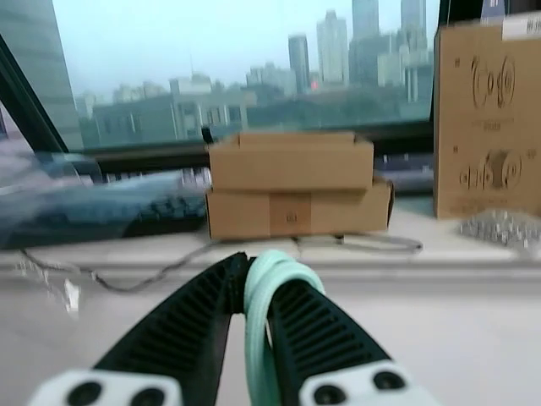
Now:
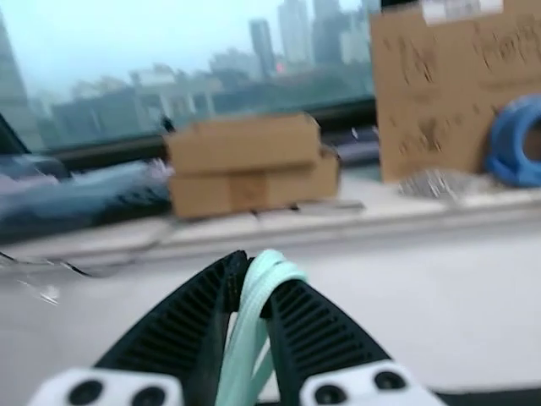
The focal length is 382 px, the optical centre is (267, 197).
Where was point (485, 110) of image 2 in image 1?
out of view
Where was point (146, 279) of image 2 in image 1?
hidden
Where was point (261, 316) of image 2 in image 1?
moved
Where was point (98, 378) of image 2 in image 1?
on the gripper
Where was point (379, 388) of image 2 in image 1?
on the gripper
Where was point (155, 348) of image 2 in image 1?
on the gripper
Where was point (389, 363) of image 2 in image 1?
on the gripper
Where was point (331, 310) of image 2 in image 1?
on the gripper
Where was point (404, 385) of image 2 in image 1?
on the gripper
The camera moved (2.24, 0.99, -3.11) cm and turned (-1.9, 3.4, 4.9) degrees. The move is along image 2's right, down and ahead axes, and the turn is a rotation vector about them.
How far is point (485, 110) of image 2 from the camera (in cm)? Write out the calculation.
Match in image 1: out of view, so can't triangulate
Depth by eye ≈ 46.9 cm
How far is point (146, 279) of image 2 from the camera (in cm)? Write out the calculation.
Match in image 1: hidden, so can't triangulate
Depth by eye ≈ 50.2 cm
